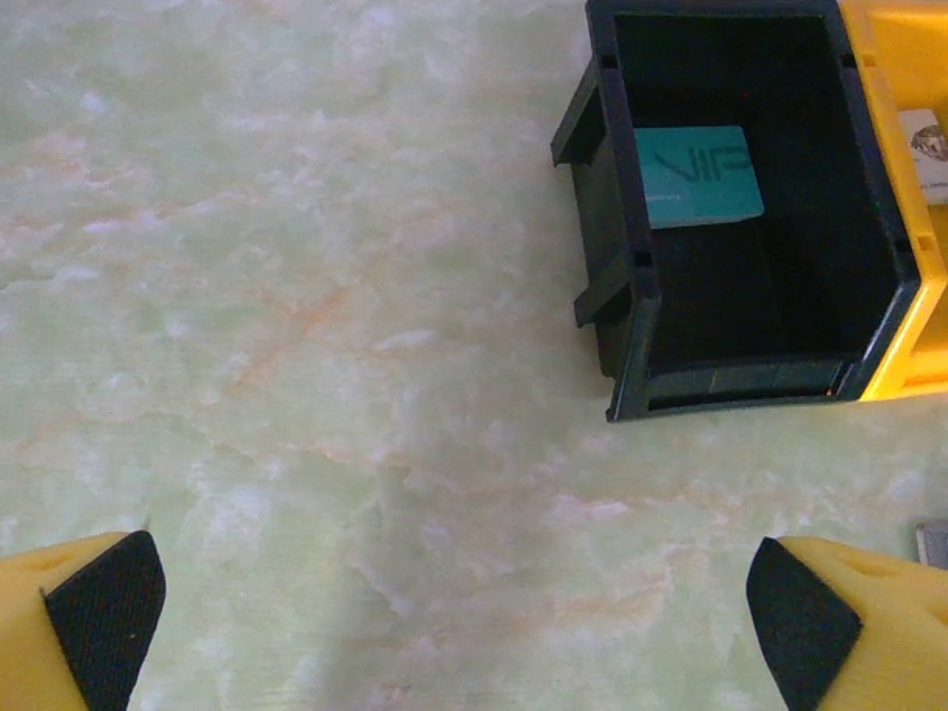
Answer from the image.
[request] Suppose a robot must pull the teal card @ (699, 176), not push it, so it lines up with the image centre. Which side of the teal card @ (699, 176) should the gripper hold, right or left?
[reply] Left
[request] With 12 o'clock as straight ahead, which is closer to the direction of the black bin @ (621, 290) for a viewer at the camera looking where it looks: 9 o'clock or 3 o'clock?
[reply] 3 o'clock
